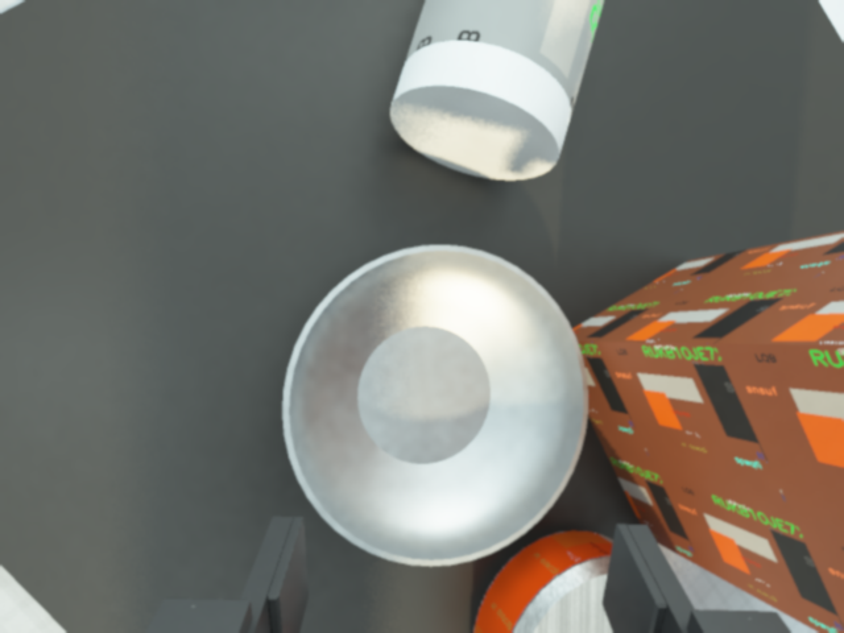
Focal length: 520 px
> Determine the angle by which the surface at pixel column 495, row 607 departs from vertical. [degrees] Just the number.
0
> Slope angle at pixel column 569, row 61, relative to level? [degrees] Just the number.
34
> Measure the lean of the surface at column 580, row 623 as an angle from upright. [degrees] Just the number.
90
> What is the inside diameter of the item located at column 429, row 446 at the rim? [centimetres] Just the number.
10.5
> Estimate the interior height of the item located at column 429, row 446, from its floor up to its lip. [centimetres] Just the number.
2.8
